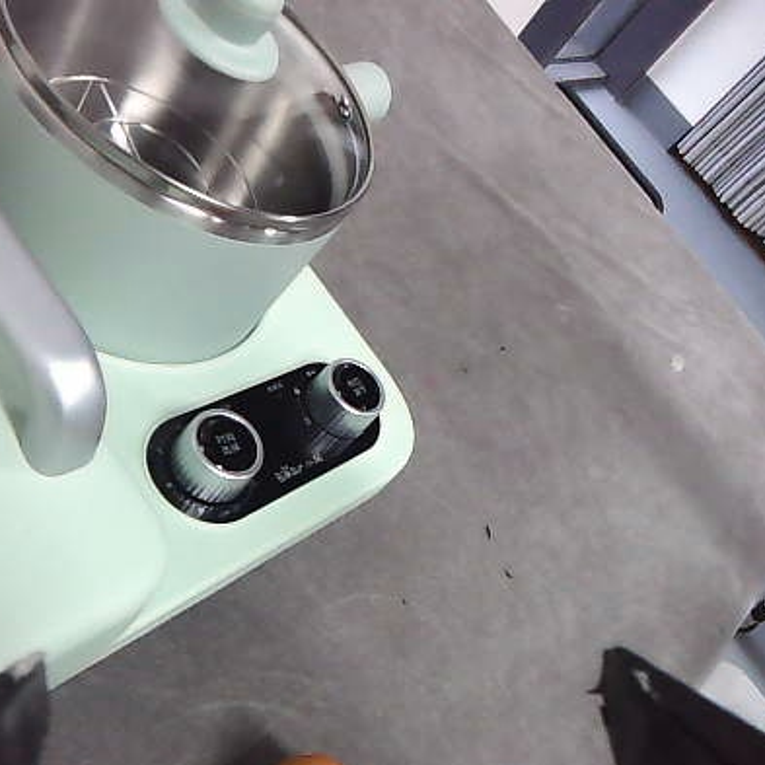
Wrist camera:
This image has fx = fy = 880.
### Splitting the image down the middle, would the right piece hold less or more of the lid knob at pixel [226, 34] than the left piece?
less

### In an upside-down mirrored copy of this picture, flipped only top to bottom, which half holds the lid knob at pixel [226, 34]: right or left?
left

